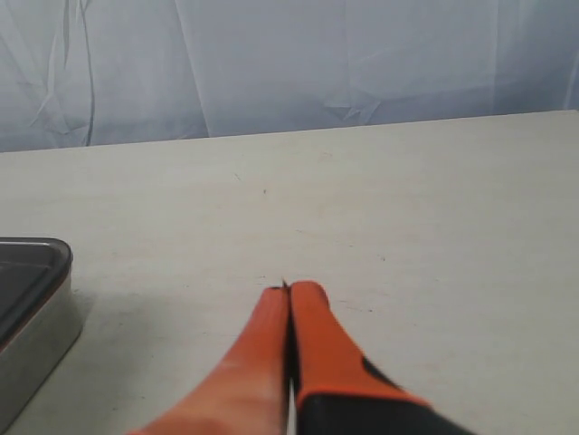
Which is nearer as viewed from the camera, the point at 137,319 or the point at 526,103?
the point at 137,319

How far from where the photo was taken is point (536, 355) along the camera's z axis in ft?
1.037

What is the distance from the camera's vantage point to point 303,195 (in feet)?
1.735

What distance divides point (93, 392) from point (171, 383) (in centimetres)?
5.6

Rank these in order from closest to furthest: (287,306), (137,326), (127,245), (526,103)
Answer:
(287,306) → (137,326) → (127,245) → (526,103)

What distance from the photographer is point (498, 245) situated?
0.419 meters

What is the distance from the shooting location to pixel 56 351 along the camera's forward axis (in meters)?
0.345

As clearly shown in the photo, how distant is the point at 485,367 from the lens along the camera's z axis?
1.022 feet

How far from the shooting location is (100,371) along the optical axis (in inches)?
13.39

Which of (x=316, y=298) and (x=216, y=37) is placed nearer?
(x=316, y=298)

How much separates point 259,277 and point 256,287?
0.013m

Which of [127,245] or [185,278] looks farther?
[127,245]

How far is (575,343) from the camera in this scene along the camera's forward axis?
0.321 meters

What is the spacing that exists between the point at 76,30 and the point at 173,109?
7.19 inches

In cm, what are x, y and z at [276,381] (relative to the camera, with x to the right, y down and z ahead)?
(-0.2, 3.0, 7.4)

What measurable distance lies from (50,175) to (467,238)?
0.565m

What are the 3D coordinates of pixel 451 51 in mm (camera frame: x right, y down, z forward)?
(244, -219, 669)

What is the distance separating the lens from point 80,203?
0.566 metres

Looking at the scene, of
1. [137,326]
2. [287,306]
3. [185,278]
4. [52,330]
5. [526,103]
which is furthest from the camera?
[526,103]

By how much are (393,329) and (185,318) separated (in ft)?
0.563

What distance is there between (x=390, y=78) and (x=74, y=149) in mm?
515

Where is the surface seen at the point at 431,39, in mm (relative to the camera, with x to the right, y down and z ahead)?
(212, -233, 661)

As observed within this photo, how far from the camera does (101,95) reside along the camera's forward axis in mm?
754
